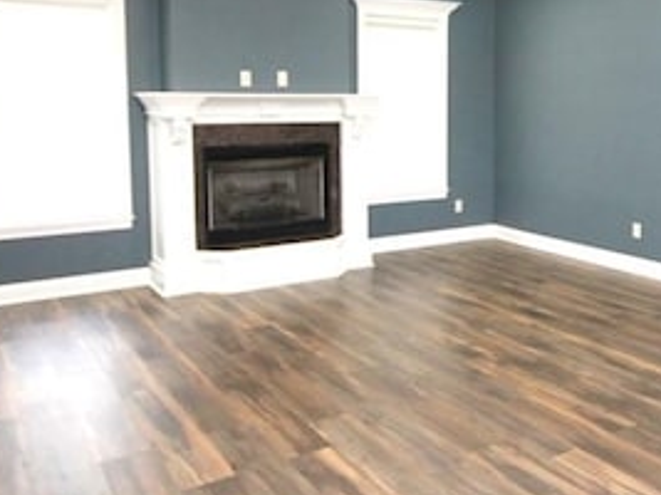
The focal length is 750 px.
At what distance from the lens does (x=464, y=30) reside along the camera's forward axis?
7268 mm

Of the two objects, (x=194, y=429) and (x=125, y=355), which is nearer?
(x=194, y=429)

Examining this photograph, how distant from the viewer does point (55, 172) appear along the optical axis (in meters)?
5.98

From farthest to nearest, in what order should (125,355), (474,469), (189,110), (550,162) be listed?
(550,162), (189,110), (125,355), (474,469)

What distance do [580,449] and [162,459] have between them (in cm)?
177

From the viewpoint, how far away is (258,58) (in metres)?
6.10

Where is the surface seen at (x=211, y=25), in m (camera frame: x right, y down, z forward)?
(-0.90, -1.73, 5.90)

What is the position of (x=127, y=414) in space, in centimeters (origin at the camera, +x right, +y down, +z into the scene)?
(-92, 76, 391)

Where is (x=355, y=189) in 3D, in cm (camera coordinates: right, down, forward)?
(24, -52, 655)

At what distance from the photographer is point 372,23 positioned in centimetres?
684

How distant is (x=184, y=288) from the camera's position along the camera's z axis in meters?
6.02

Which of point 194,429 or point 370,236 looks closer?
point 194,429

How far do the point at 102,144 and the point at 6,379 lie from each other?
85.5 inches

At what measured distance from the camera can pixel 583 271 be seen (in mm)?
6245

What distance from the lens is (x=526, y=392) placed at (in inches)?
151

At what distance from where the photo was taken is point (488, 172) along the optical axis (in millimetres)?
7669

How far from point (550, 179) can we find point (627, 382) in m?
3.39

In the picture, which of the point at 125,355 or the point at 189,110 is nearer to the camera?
the point at 125,355

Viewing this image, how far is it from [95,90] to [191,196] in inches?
42.4

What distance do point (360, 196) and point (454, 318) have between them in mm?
1835

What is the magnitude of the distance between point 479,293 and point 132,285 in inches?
107

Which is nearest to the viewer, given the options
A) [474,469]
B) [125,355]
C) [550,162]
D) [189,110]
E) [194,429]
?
[474,469]

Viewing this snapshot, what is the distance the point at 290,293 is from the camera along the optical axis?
5952mm
